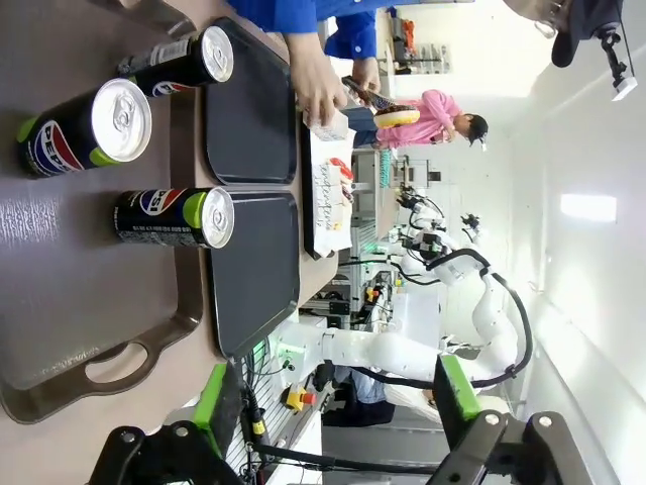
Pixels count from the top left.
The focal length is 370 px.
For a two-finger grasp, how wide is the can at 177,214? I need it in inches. ~1.9 inches
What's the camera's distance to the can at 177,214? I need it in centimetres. ~28.4 centimetres
